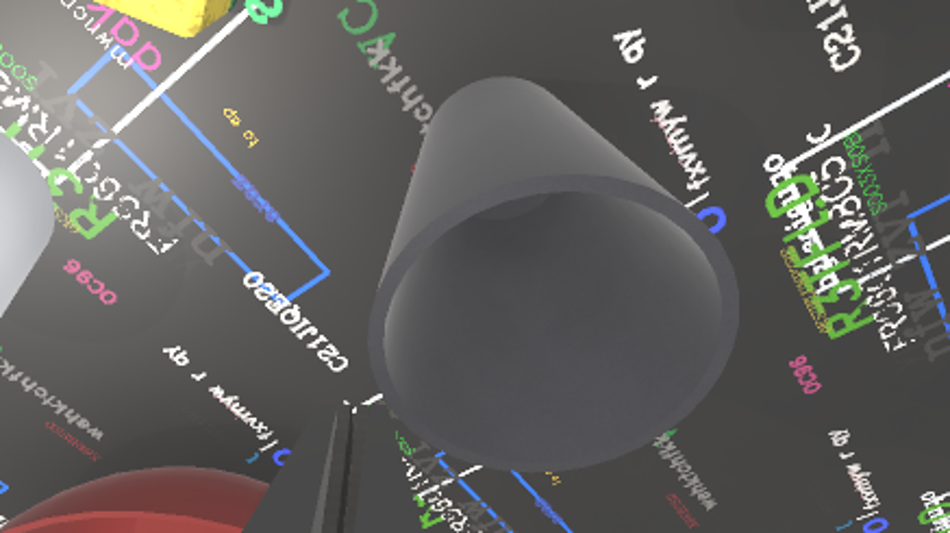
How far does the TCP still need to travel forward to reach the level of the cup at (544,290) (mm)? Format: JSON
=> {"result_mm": 65}
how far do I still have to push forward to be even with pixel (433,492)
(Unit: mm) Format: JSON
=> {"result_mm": 111}
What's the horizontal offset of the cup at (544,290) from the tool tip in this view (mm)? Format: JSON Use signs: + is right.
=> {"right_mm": 47}
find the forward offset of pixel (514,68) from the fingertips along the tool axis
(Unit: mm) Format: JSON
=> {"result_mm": 109}
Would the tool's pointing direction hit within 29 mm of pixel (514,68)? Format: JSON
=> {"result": false}
